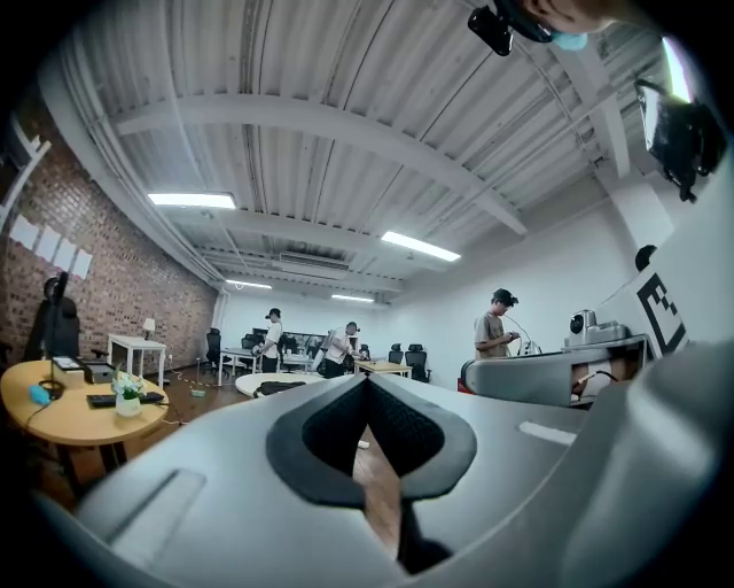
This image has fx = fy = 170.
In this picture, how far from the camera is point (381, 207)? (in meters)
2.30 m
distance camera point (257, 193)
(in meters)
1.98 m
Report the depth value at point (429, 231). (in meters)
2.76 m
